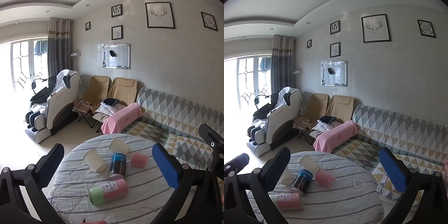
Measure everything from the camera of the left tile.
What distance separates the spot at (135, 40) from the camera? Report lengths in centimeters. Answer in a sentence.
Looking through the camera, the spot at (135, 40) is about 137.3 cm away.
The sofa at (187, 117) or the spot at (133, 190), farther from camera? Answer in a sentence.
Of the sofa at (187, 117) and the spot at (133, 190), the more distant from the viewpoint is the sofa at (187, 117).
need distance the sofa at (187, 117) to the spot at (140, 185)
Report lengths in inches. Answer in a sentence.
The segment joining the sofa at (187, 117) and the spot at (140, 185) has a length of 45.7 in.
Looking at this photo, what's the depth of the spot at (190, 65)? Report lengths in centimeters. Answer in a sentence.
The spot at (190, 65) lies at roughly 102.4 cm from the camera.
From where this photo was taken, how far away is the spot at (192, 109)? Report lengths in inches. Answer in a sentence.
The camera sees the spot at (192, 109) at a depth of 42.2 in.
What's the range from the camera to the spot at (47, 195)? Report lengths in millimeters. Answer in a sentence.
The camera sees the spot at (47, 195) at a depth of 704 mm.
